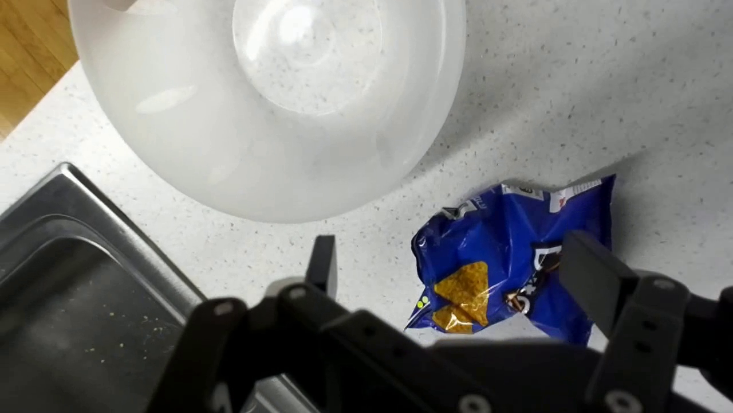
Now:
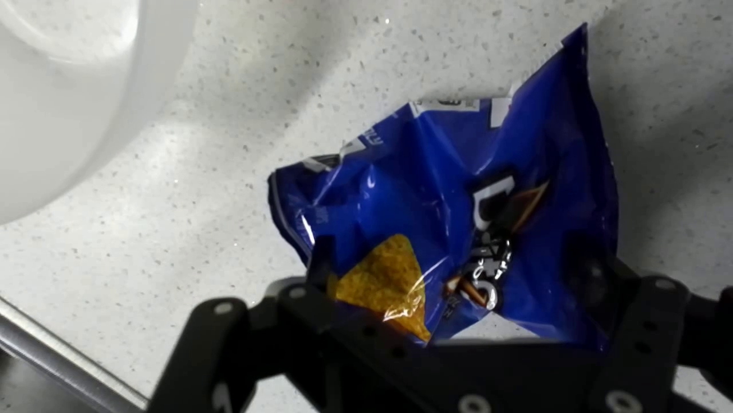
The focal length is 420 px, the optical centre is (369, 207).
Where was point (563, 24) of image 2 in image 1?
[599, 160]
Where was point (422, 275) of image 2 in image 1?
[490, 287]
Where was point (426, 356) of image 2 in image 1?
on the gripper
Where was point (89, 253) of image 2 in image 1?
[244, 227]
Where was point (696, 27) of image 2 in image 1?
[668, 178]
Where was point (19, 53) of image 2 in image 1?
[260, 100]
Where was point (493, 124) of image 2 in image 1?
[551, 210]
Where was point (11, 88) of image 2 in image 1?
[258, 126]
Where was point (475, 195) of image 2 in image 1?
[537, 250]
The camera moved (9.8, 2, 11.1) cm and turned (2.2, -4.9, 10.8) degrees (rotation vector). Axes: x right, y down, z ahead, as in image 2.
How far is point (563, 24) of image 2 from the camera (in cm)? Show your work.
Match in image 1: (599, 160)
Lens distortion: small
Without the rotation = (599, 160) rotated by (-2.2, 4.9, -10.8) degrees = (634, 127)
Disparity in y = 127 - 24 = 103 px
Pixels from centre = 127 - 207 = -80 px
Depth = (focal length * move down - pixels from centre * move ahead) / disparity = (420 * 2 - (-80) * 11.1) / 103 = (840 - (-888)) / 103 = 1728 / 103 = 16.8 cm
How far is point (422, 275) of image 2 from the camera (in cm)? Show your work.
Match in image 1: (490, 287)
Lens distortion: small
Without the rotation = (490, 287) rotated by (-2.2, 4.9, -10.8) degrees = (546, 278)
Disparity in x = 546 - 422 = 124 px
Pixels from centre = 546 - 369 = 177 px
Depth = (focal length * move right - pixels from centre * move ahead) / disparity = (420 * 9.8 - 177 * 11.1) / 124 = (4116 - 1964.7) / 124 = 2151.3 / 124 = 17.3 cm
